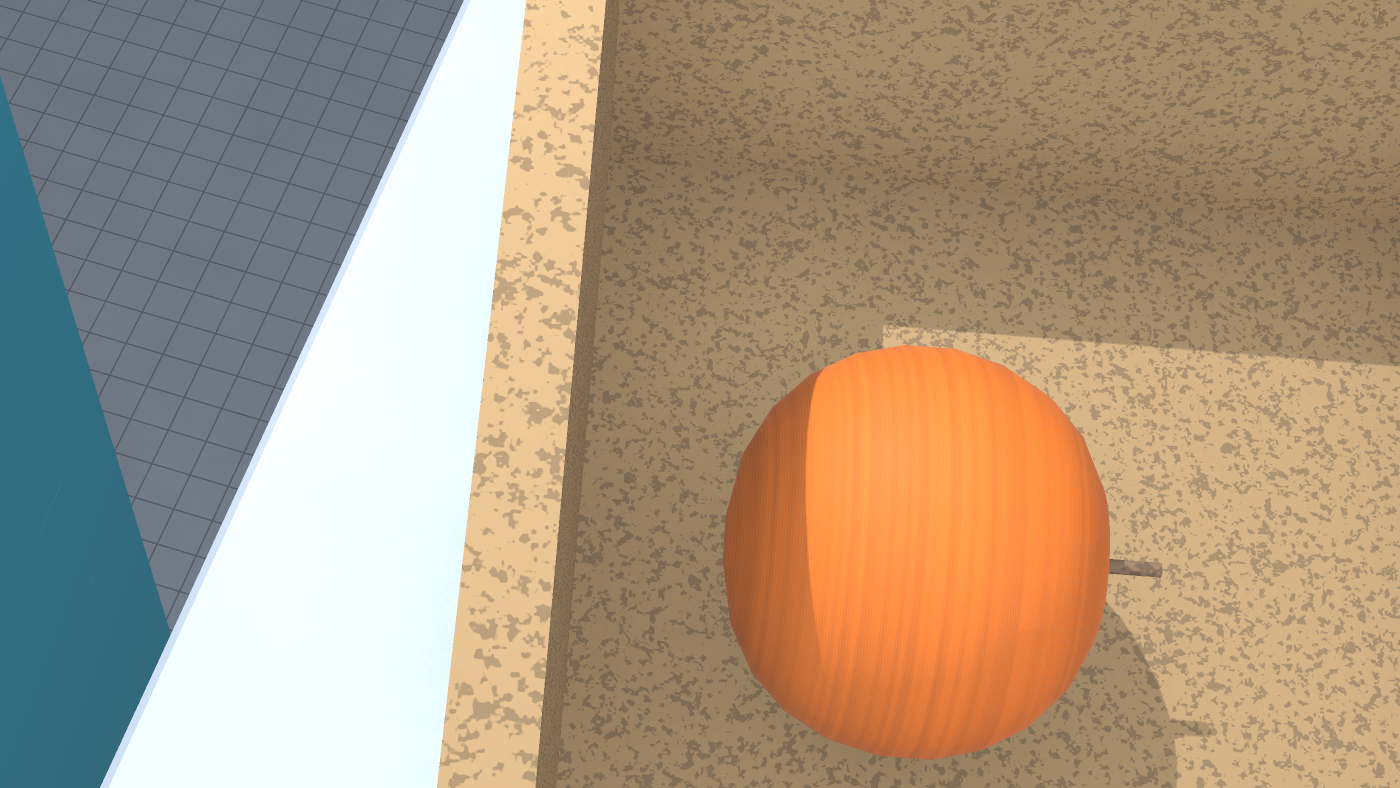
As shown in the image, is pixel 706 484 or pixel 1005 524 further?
pixel 706 484

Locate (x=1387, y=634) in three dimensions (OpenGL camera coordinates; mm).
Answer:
(127, -45, -417)

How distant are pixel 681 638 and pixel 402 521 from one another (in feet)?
0.187

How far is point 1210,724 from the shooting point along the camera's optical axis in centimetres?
40.5

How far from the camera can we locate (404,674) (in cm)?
40.2

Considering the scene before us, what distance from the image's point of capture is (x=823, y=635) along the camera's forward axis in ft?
1.155

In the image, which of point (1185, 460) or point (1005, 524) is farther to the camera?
point (1185, 460)

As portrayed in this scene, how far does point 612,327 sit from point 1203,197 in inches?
4.92

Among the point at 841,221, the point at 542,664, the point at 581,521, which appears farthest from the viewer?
the point at 841,221

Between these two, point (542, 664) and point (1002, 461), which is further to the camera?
point (1002, 461)

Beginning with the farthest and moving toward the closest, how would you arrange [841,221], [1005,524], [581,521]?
[841,221], [581,521], [1005,524]

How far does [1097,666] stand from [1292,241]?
108 mm

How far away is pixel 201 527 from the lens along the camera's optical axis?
1.301 m

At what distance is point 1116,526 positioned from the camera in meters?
0.425

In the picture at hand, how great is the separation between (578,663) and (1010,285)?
0.120m

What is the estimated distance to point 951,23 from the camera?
418 millimetres

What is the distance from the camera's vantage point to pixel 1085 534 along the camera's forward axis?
1.171 feet

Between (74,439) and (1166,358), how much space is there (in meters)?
0.617

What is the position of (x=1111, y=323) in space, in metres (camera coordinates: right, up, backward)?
(0.082, 0.014, -0.448)

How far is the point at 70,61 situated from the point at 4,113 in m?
0.707

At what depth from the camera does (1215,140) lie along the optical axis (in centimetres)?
44.4

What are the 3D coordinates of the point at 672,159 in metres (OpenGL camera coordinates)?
(-0.006, 0.048, -0.458)

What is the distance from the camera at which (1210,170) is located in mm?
453
